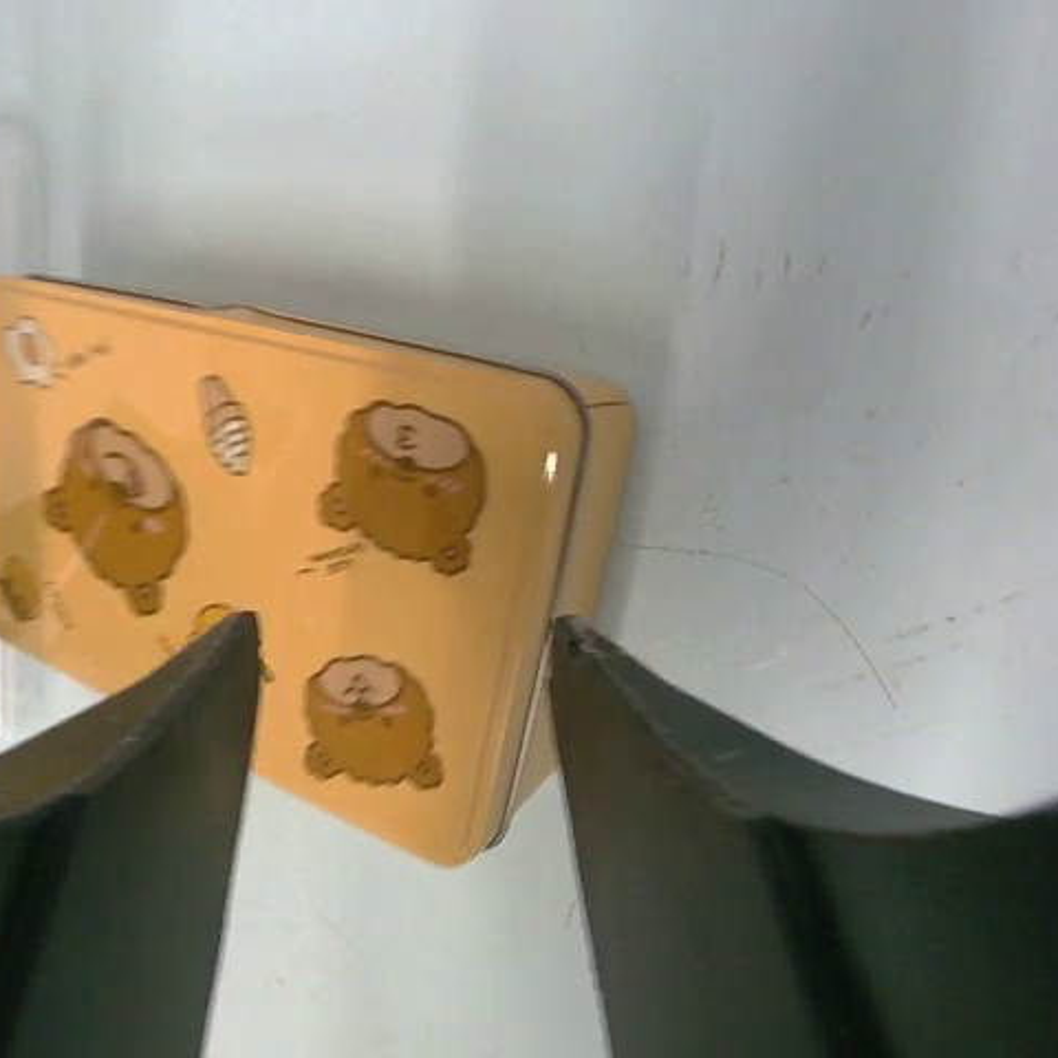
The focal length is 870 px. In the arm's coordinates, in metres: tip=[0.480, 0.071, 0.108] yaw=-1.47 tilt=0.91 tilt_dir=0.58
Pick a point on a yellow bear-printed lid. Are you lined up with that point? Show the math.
Yellow bear-printed lid: at (190, 463)
Going straight down, the gripper lands at: (488, 598)
Offset right in the image ≈ -0.083 m
Offset up in the image ≈ 0.026 m
Image right, in the arm's axes = (cos(yaw), sin(yaw)) = (cos(-1.47), sin(-1.47)) = (0.101, -0.995)
Image up, in the arm's axes = (-sin(yaw), cos(yaw)) = (0.995, 0.101)
Move = offset right · image right + offset up · image up = -0.083 · (0.101, -0.995) + 0.026 · (0.995, 0.101) = (0.017, 0.085) m
Target = tip + move = (0.480, 0.071) + (0.017, 0.085) = (0.497, 0.156) m
Distance to move = √(0.017² + 0.085²) = 0.087 m
Lined up (within 0.02 m)? 0.087 ≥ 0.02, so no
